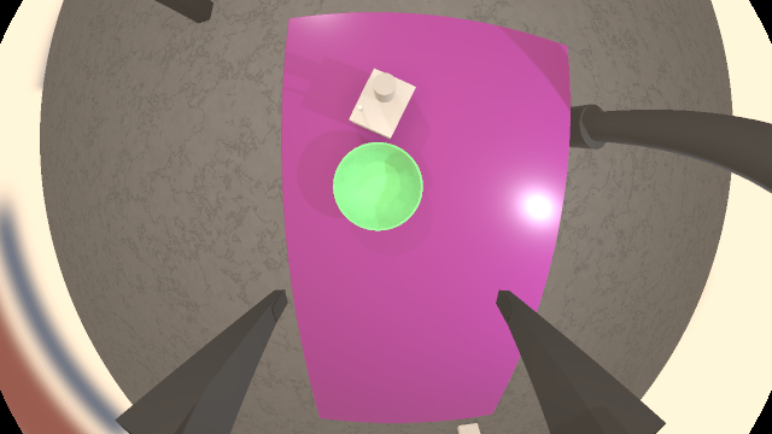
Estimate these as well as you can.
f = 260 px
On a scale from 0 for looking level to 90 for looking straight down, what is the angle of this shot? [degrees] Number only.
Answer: 75
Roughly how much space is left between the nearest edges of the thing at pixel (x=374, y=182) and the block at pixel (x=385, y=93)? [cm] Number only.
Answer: 0.8
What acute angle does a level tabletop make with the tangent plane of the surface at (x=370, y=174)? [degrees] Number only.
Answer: 1
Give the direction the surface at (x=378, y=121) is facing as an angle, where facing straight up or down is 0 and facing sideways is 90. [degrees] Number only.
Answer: 0
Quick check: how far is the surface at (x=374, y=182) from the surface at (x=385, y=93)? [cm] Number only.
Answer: 16.4
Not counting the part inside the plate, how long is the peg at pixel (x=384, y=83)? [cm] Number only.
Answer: 5.5
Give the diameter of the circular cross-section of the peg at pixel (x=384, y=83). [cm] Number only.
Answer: 2.8
